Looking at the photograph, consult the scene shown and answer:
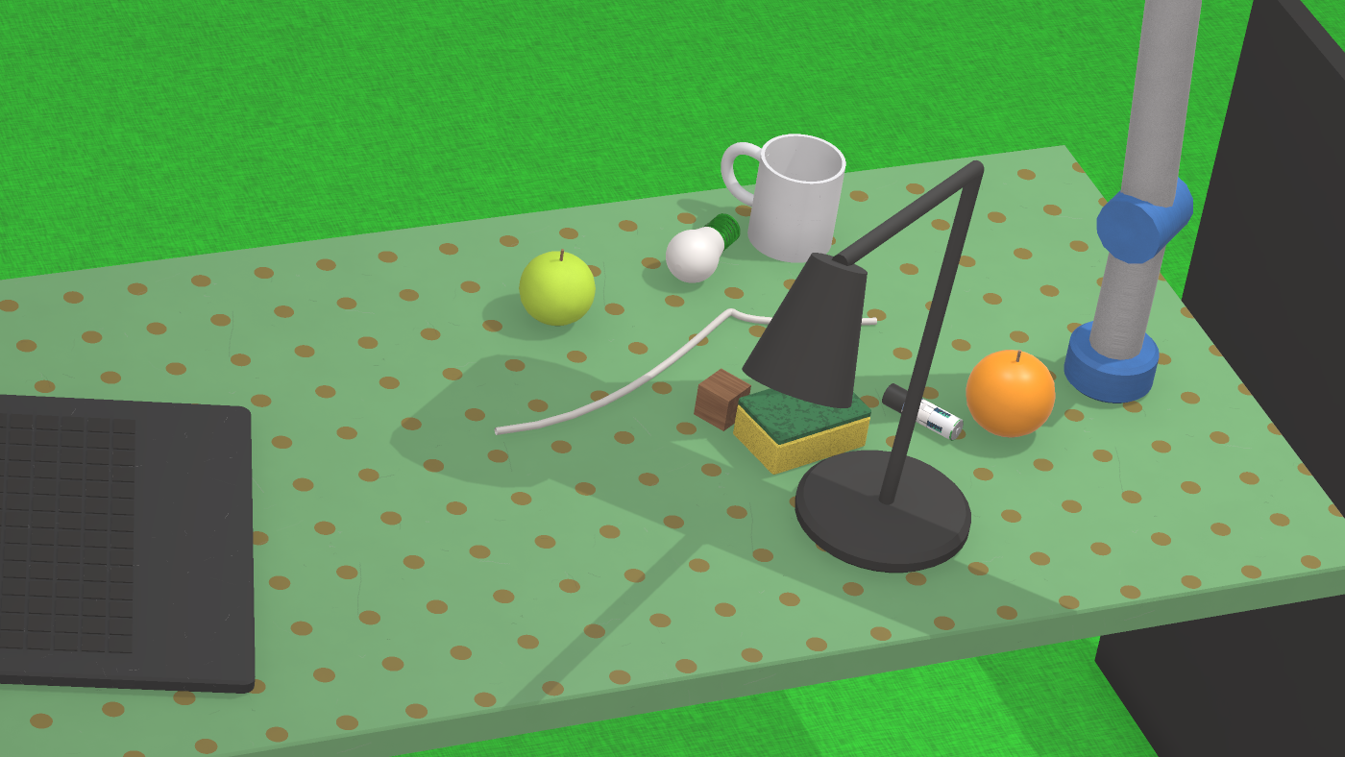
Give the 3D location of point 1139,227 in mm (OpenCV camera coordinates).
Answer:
(358, -116, 3588)

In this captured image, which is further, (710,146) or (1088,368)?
(710,146)

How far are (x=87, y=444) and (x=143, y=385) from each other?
0.100m

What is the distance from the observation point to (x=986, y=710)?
170.79 inches

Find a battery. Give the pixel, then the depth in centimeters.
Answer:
(925, 414), 362.3 centimeters

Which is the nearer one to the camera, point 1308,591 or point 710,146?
point 1308,591

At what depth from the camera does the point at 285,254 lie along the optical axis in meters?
3.707

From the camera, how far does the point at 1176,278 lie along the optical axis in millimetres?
4927

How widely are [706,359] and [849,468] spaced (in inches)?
7.02

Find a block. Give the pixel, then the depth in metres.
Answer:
(720, 399), 3.584 metres

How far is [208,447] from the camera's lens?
3.483 m

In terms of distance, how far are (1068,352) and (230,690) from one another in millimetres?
784

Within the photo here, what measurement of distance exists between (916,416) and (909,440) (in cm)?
2.1

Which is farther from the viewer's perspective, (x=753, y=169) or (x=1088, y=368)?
(x=753, y=169)

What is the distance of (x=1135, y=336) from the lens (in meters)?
3.666

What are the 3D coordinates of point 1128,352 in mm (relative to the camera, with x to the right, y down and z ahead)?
(358, -21, 3674)

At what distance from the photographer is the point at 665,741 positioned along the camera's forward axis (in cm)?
424.8

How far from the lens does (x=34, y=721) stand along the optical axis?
3240 millimetres

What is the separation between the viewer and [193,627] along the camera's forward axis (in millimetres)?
3321
